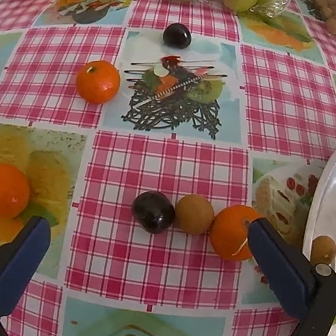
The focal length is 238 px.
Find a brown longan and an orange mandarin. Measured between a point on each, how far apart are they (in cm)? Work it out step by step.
Brown longan: pixel (194, 214), depth: about 14.3 cm
Orange mandarin: pixel (234, 231), depth: about 12.9 cm
Offset in the image plane: about 2.4 cm
Depth offset = 14.3 - 12.9 = 1.4 cm
Distance = sqrt(offset in the image plane^2 + depth offset^2) = sqrt(2.4^2 + 1.4^2) = 2.8 cm
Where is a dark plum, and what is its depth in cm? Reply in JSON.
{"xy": [177, 35], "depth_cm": 20.7}
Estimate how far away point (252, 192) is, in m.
0.169
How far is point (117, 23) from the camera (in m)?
0.239
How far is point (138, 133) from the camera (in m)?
0.188
